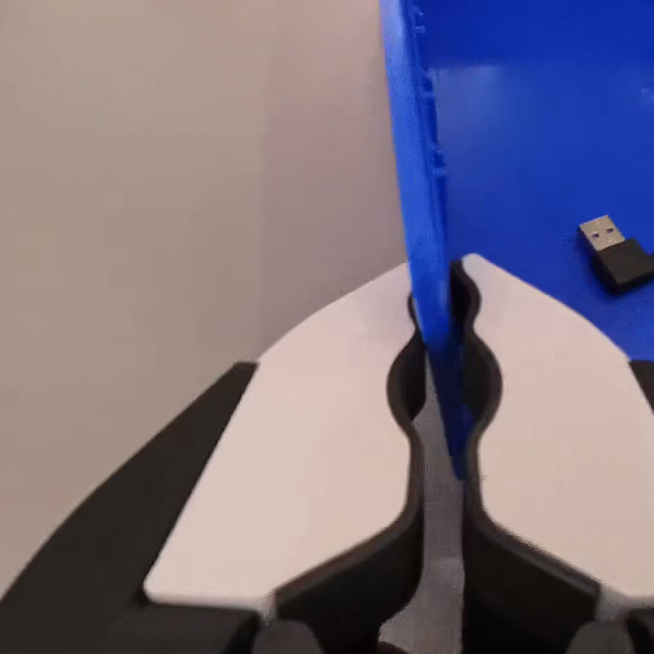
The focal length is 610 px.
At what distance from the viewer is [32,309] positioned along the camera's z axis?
0.733ft

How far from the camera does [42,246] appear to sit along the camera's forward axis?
0.771 feet

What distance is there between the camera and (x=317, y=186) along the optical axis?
0.230m

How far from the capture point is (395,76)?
119 mm

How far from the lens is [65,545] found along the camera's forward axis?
76 mm

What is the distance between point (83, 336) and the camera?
216 millimetres

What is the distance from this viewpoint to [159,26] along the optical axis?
11.11 inches

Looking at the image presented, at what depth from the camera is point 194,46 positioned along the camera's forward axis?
274 millimetres

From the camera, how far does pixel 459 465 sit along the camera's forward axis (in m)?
0.141
